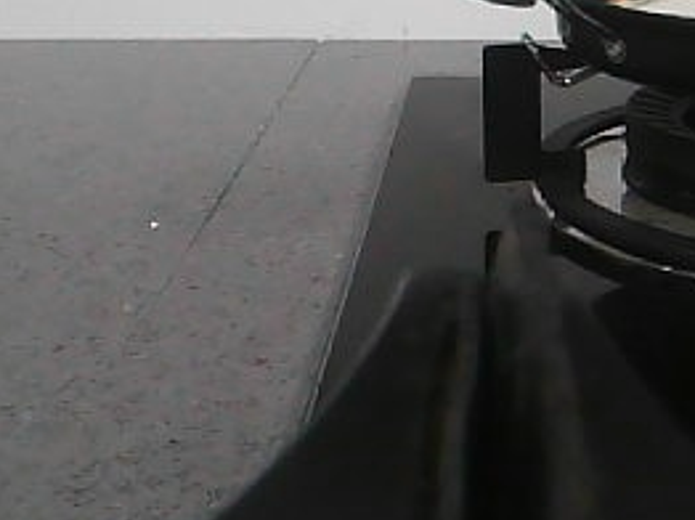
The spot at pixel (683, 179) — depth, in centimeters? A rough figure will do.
43 cm.
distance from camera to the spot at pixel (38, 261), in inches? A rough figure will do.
18 in.
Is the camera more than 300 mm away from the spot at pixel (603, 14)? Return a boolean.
True
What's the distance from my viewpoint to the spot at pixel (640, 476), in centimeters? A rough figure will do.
8 cm.
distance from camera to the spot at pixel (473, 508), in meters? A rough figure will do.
0.10 m.
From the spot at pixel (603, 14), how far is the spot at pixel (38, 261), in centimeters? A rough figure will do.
21 cm.
